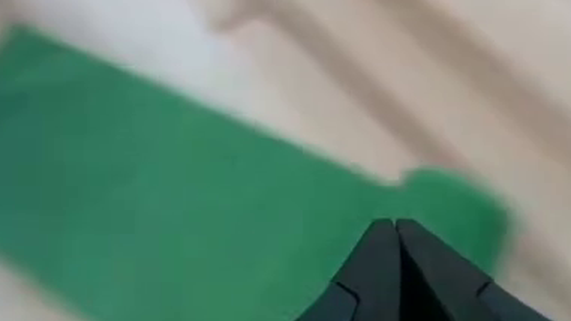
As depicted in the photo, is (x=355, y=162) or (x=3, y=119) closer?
(x=355, y=162)

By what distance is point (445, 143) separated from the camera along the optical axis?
7.37 inches

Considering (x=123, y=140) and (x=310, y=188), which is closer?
(x=310, y=188)

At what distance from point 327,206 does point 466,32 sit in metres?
0.101

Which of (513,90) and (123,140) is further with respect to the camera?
(123,140)

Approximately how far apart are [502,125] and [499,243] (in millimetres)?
49

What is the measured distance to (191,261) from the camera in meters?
0.194

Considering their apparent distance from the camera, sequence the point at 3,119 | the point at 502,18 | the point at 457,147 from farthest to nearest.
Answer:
1. the point at 3,119
2. the point at 502,18
3. the point at 457,147

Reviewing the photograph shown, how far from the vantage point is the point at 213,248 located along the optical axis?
0.638ft

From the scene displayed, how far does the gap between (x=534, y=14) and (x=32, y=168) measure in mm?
237

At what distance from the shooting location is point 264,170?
204 mm

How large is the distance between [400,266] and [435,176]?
11.0 centimetres

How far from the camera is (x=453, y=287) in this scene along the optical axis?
6.9 centimetres

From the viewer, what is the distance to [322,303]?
0.220 feet

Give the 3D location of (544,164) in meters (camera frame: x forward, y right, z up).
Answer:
(0.172, 0.098, -0.001)

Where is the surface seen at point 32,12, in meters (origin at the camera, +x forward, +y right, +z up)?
(0.289, -0.139, 0.082)

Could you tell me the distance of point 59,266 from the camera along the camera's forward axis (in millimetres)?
210

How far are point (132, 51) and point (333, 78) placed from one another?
0.350 ft

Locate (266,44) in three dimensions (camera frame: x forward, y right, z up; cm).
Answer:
(23.5, -0.8, 5.5)

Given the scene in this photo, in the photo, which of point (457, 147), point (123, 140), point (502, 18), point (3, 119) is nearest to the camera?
point (457, 147)

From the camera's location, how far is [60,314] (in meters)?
0.200

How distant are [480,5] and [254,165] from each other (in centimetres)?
12.6

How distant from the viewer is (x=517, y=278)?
157 mm
